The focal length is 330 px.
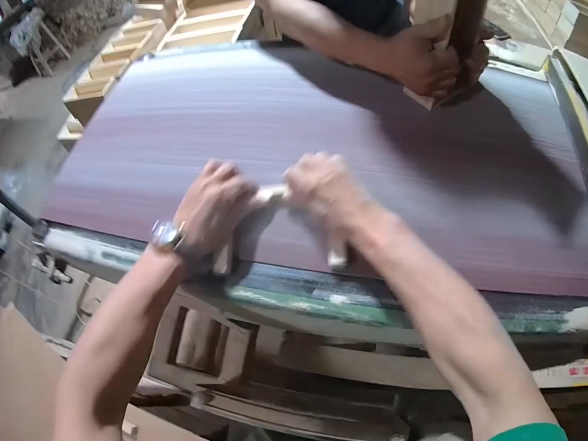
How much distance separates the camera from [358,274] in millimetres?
377

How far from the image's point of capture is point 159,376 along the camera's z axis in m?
0.71

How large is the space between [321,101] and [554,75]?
0.48m

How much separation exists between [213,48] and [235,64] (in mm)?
130

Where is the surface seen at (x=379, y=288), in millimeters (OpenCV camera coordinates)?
(98, 79, 369)

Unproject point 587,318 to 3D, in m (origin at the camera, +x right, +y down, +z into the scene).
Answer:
(0.383, 0.133, 0.292)

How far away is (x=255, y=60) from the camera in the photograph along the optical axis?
598 millimetres

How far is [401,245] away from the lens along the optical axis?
1.007ft

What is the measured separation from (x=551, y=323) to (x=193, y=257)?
1.464 feet

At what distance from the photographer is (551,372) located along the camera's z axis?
0.32 metres

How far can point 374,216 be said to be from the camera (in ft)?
1.11

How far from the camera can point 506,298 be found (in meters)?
0.33

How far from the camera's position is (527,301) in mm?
323

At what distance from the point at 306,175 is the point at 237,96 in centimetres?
24.8

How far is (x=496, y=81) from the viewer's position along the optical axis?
50.2 cm

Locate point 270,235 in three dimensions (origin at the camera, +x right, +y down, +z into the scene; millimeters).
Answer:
(-30, 19, 421)

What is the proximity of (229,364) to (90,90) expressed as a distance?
120.2cm

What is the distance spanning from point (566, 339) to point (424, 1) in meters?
0.49
